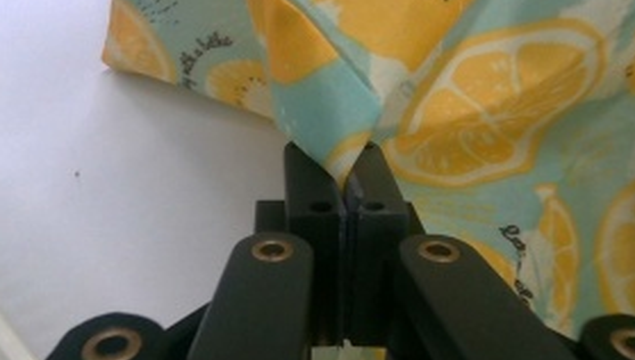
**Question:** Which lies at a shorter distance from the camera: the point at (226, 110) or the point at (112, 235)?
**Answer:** The point at (112, 235)

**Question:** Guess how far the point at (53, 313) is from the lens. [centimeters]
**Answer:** 15.9 cm

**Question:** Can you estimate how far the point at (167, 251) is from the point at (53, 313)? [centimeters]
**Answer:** 4.2 cm

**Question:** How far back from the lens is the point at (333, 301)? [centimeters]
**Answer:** 9.0 cm

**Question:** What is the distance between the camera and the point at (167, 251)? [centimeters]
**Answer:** 17.7 cm

